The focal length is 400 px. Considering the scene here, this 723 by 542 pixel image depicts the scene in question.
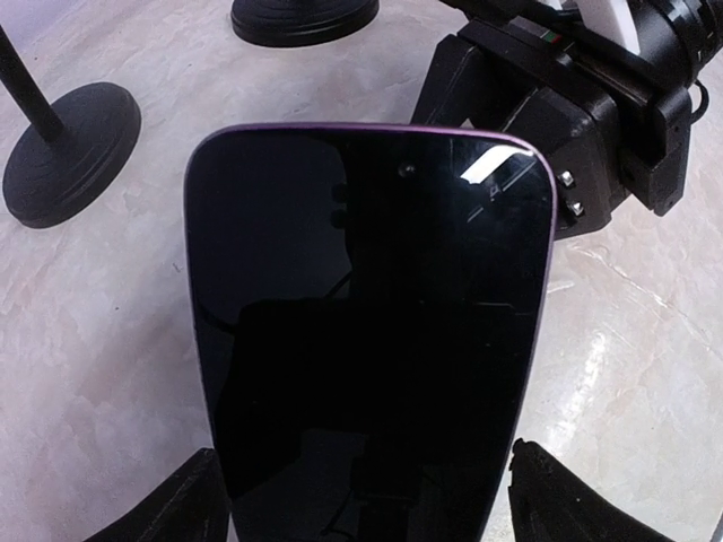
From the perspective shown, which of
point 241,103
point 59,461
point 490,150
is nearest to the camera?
point 490,150

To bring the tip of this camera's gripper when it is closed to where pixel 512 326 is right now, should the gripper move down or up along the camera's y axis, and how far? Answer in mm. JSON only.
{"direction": "up", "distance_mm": 40}

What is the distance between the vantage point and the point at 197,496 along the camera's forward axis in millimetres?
71

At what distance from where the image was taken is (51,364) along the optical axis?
0.155 meters

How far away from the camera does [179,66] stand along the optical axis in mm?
237

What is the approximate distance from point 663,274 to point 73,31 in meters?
0.539

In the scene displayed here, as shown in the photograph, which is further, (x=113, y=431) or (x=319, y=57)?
(x=319, y=57)

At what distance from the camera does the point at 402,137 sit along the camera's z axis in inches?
2.72

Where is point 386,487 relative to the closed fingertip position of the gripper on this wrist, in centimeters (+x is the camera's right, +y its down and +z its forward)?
(0.5, 0.1, -0.8)

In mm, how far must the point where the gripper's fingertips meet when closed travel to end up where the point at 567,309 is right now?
117

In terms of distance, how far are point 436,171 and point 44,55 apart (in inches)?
17.53

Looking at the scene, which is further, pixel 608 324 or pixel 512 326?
pixel 608 324

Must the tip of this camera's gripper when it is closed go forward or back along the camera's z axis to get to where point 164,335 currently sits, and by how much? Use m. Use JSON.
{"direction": "forward", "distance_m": 0.067}

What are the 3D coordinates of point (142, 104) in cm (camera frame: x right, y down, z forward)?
(-14.6, -11.2, 22.2)

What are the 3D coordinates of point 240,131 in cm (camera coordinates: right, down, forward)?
(-2.2, -2.6, 6.8)

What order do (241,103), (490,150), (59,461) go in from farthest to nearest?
(241,103)
(59,461)
(490,150)

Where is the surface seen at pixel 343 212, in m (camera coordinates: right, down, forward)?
(-0.003, -0.011, 0.073)

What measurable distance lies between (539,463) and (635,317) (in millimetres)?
122

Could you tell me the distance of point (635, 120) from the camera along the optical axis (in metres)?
0.091

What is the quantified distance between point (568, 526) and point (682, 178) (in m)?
0.116

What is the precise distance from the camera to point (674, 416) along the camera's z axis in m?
0.138

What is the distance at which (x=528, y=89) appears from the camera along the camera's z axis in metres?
0.112

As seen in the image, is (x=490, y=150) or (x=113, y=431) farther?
(x=113, y=431)

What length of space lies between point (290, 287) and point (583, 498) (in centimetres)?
7.3

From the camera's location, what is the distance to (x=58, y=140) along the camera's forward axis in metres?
0.189

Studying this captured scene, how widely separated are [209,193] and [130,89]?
0.239m

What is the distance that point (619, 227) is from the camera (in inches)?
6.99
